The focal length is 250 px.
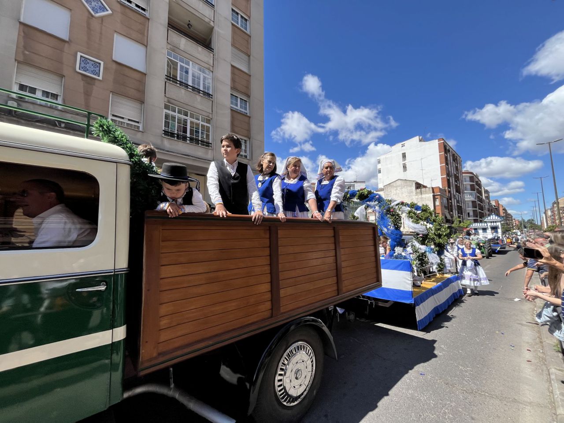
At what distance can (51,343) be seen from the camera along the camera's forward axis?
1272mm

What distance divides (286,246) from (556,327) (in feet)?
12.7

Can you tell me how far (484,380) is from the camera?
3262mm

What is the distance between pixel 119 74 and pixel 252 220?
1158 centimetres

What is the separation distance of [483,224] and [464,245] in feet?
118

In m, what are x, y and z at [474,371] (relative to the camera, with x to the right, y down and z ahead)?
(2.72, 2.26, 3.50)

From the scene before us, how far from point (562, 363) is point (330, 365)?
338cm

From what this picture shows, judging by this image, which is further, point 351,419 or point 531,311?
point 531,311

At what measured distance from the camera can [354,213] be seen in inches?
325

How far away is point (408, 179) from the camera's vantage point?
48.5m

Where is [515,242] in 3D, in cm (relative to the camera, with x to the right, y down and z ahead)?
(3931, 515, 4162)

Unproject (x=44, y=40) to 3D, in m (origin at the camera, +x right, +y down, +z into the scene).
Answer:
(-8.10, -5.83, 8.45)

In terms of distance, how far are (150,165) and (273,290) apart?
1.51 m

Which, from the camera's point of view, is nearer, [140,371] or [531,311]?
[140,371]

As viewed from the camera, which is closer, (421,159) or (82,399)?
(82,399)

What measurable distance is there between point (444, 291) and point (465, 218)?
67.8 metres

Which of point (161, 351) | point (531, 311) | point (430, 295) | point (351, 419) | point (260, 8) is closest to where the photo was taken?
point (161, 351)

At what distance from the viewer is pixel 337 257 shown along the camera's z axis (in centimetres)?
298

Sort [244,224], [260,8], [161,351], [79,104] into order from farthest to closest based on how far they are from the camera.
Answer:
1. [260,8]
2. [79,104]
3. [244,224]
4. [161,351]

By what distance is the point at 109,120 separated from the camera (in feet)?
6.49

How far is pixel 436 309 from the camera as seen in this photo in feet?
18.9

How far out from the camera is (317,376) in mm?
2734

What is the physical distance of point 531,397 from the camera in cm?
296
